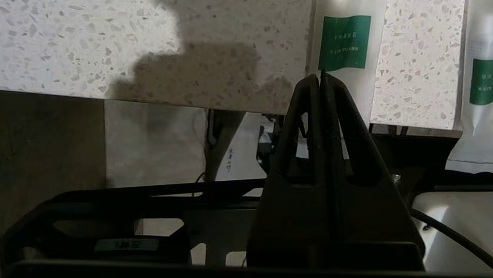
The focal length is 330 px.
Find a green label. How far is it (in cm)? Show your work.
Location: (344, 34)
Edge pixels: (341, 67), (347, 17)
Apparent span = √((347 − 341)² + (67 − 17)²) = 50 px
Real span ≈ 2.7 cm
Distance = focal length × real span ÷ apparent span = 330 × 2.7 ÷ 50 = 17.8 cm
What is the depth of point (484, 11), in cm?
17.7
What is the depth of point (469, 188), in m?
0.306
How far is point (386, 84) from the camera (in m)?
0.196
